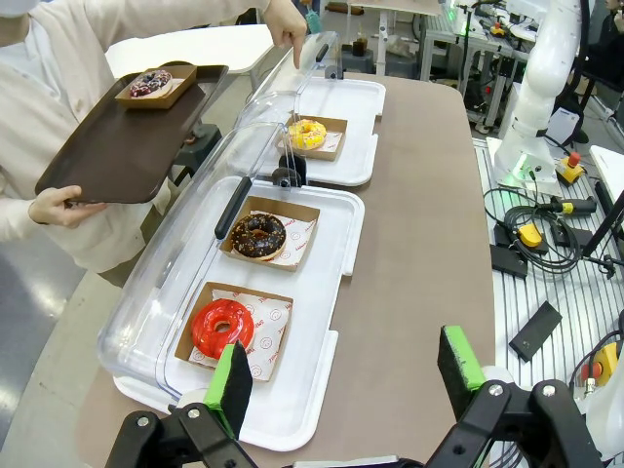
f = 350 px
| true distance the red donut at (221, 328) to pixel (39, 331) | 1510 millimetres |
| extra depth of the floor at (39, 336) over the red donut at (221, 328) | 828 millimetres |
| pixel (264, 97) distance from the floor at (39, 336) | 1606 millimetres |
